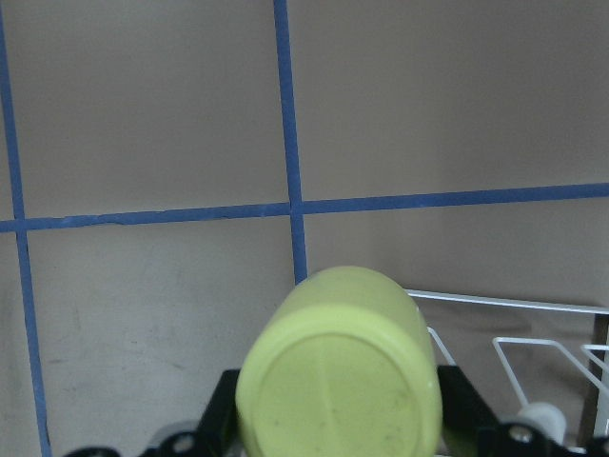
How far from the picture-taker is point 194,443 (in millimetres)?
107

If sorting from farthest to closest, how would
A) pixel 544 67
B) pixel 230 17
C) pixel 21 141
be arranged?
1. pixel 21 141
2. pixel 230 17
3. pixel 544 67

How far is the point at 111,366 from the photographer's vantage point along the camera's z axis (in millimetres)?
376

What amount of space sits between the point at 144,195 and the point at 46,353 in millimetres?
167

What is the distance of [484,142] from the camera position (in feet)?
1.057

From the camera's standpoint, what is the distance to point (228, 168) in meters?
0.349

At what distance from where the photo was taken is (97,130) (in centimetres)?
36.0

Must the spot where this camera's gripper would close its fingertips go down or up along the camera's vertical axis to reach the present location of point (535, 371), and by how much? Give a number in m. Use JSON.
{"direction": "down", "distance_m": 0.049}

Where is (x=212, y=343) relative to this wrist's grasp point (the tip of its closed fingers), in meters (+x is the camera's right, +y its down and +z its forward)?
(-0.089, 0.036, 0.202)

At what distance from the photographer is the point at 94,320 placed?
0.374m

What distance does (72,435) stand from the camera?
0.386m

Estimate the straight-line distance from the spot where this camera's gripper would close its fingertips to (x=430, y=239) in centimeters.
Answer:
19.7

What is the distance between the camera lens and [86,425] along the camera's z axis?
1.259 ft

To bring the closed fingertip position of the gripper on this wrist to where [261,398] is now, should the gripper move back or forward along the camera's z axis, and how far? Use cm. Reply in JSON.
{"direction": "back", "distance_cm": 3.7}

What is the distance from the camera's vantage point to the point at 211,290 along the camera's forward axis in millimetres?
359

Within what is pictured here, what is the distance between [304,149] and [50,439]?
33.8 cm

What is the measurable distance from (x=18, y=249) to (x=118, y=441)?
186 millimetres

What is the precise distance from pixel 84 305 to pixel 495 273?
13.11 inches

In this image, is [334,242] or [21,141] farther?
[21,141]

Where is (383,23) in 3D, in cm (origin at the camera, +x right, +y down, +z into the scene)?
(5.7, -15.1, 32.5)

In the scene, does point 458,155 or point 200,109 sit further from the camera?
point 200,109

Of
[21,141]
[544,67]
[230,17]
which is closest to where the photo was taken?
[544,67]

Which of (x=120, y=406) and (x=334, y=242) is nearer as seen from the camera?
(x=334, y=242)

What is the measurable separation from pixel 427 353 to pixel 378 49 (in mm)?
260

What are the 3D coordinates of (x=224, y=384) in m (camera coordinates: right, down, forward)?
(-0.026, 0.049, 0.141)

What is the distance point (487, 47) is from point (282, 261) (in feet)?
0.716

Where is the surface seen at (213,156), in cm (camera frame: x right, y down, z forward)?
(-7.3, -5.7, 35.0)
